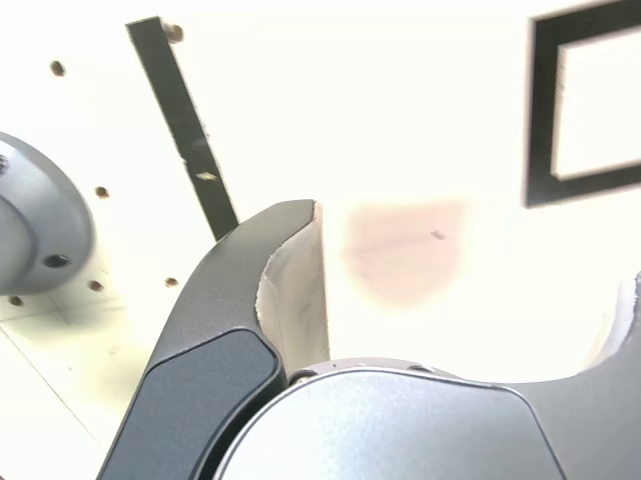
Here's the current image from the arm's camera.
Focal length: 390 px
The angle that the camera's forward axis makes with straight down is 29 deg.
